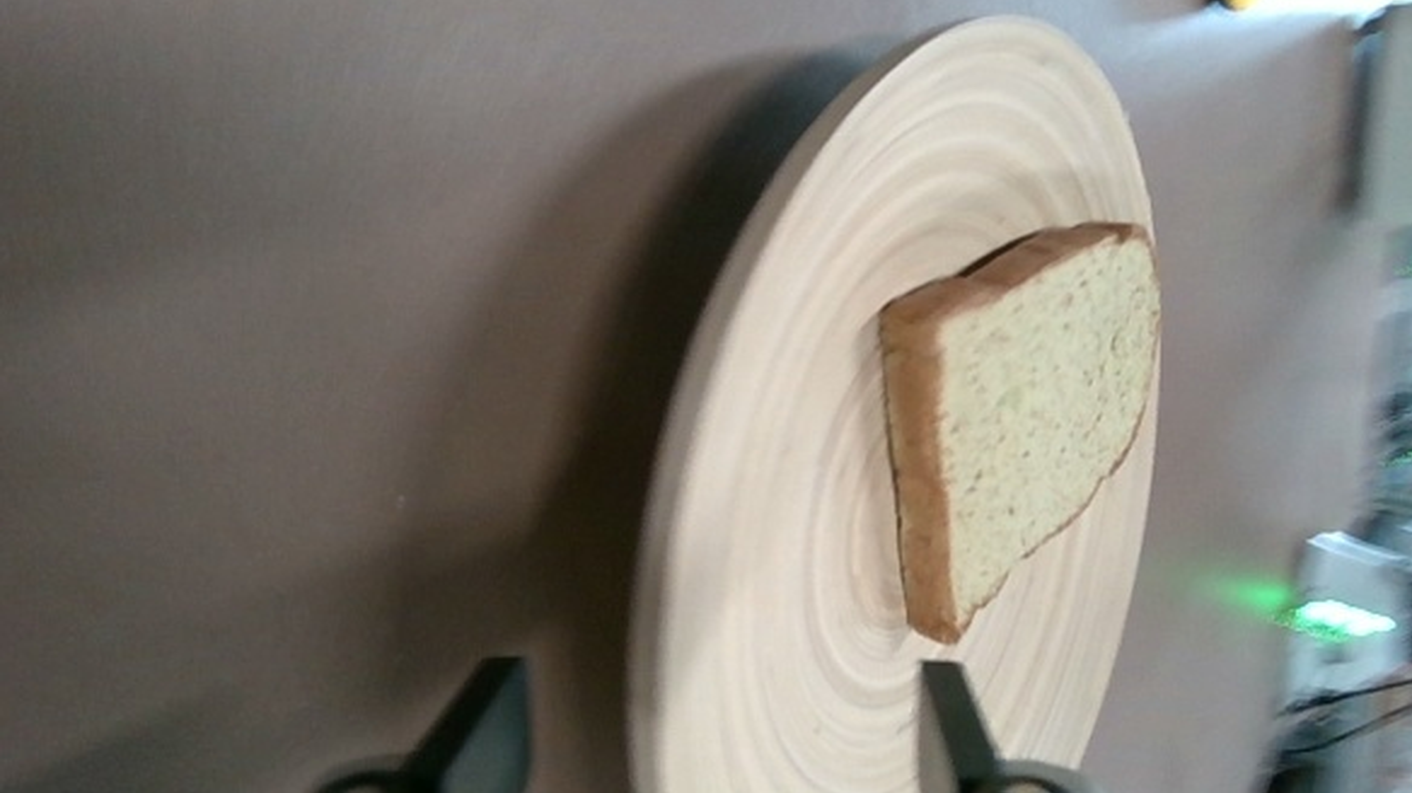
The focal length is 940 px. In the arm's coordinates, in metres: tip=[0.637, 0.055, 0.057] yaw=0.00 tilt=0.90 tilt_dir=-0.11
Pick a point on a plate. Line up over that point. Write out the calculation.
Plate: pixel (777, 651)
Going straight down, the gripper lands at: (647, 704)
Error right in the image ≈ 0.070 m
Error up in the image ≈ -0.024 m (measured parallel to the ground, though from here the point appears above the landing spot)
Image right, in the arm's axes = (cos(yaw), sin(yaw)) = (cos(0.00), sin(0.00)) = (1.000, 0.000)
Image up, in the arm's axes = (-sin(yaw), cos(yaw)) = (0.000, 1.000)
Move = error right · image right + error up · image up = 0.070 · (1.000, 0.000) + (-0.024) · (0.000, 1.000) = (0.070, -0.024) m
Goal = tip + move = (0.637, 0.055) + (0.070, -0.024) = (0.707, 0.031) m
Length of the move = √(0.070² + (-0.024)²) = 0.074 m
Lined up before moving (within 0.02 m)? 0.074 ≥ 0.02, so no
